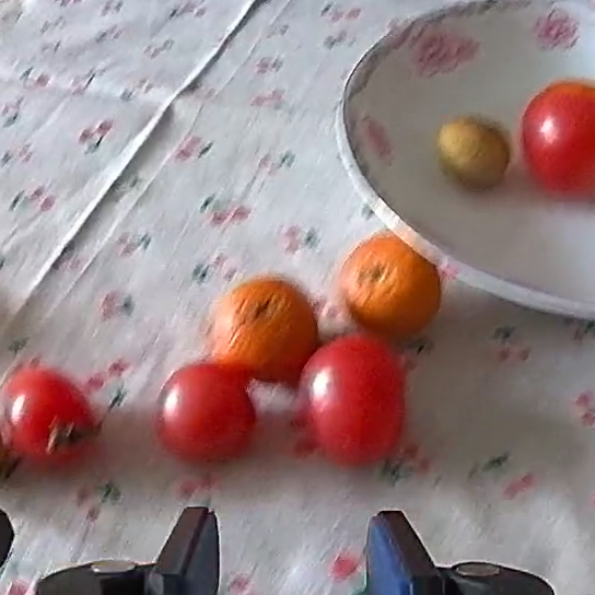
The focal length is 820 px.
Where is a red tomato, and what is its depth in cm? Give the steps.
Position in the image: (352, 383)
Edges: (353, 335), (353, 465)
Span in the image = 465 - 335 = 130 px
Real span ~ 3.6 cm
Distance = focal length * real span / span in the image = 820 * 3.6 / 130 = 22.7 cm
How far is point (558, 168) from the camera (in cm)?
26.2
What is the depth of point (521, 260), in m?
0.26
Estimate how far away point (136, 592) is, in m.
0.10
